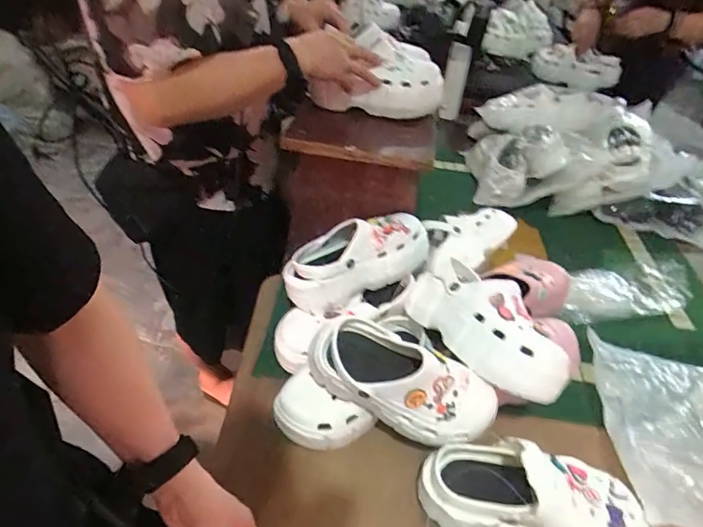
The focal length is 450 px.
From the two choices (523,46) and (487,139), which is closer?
(487,139)

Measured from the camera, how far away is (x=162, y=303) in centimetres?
100.8

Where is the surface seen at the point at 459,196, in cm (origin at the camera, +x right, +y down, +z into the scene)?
(26.0, -16.1, 107.9)

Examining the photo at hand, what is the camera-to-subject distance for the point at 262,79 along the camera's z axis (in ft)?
2.157

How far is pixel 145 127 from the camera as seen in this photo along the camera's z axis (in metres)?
0.639

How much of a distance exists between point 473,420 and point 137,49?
1.917ft

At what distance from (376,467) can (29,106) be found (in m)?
0.803

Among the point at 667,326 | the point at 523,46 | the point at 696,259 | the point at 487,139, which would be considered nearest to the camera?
the point at 667,326

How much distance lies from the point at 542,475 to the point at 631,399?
24.8cm

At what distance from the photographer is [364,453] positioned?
2.034 ft

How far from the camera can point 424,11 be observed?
1779 millimetres

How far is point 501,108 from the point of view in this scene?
1.145 meters

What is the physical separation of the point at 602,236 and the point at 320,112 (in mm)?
708

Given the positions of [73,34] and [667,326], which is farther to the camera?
[667,326]

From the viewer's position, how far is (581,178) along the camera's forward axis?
1.008 m

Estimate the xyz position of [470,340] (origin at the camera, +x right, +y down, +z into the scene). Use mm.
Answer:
(155, 100, 579)

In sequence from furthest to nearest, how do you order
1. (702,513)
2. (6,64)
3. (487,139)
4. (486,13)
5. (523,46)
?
(523,46)
(486,13)
(487,139)
(6,64)
(702,513)

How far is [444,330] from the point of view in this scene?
0.612 m

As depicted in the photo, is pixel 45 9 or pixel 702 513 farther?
pixel 45 9

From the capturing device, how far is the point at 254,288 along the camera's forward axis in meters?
0.900

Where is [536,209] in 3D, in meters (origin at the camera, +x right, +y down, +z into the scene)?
(0.440, -0.128, 1.062)

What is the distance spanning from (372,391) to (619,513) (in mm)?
314

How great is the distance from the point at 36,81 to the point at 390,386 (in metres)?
0.736
